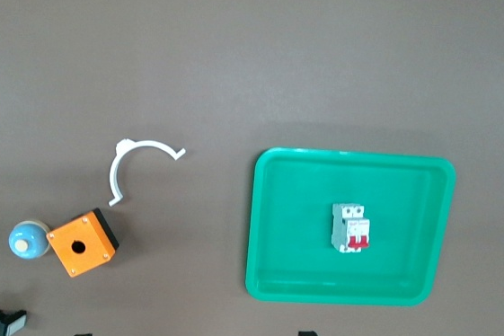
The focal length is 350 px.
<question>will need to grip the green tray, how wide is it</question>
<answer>About 32.7 centimeters.</answer>
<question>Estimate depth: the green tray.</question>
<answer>About 61.9 centimeters.</answer>
